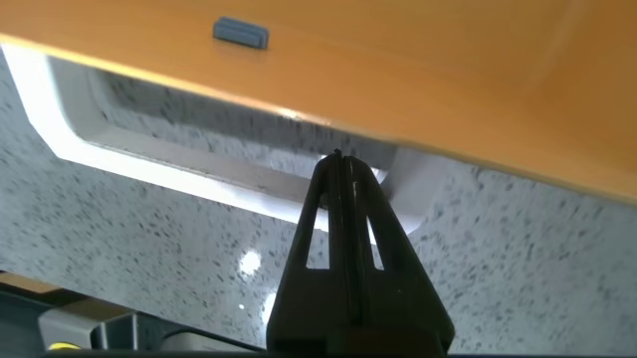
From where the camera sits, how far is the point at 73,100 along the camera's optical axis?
0.393 ft

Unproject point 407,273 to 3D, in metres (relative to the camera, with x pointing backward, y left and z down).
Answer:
(-0.073, -0.021, 0.021)

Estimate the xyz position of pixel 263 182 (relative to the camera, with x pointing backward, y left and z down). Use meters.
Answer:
(-0.142, 0.023, 0.000)

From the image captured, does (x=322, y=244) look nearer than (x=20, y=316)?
Yes

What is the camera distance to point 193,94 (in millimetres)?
141

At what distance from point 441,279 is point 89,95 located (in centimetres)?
19.1

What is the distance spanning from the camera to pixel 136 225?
0.19 metres

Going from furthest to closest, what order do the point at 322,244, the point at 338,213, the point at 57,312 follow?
1. the point at 57,312
2. the point at 322,244
3. the point at 338,213

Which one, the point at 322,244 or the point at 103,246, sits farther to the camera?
the point at 103,246

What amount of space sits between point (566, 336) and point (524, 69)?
16.2 cm

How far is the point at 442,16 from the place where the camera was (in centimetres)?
11.1

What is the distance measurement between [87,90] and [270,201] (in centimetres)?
8.8

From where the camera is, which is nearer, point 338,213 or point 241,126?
point 338,213

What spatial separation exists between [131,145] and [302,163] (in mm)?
73

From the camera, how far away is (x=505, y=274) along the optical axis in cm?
16.7

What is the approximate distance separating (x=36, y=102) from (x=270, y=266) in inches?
5.19

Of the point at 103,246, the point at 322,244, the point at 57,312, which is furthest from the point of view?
the point at 57,312

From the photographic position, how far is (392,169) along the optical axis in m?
0.14

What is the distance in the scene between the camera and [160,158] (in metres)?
0.14

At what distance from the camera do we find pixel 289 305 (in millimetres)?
66

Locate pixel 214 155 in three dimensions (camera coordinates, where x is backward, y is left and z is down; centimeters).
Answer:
(-14.6, 4.6, -1.2)

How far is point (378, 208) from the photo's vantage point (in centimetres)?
9.4

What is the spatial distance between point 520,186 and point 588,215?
0.03 metres
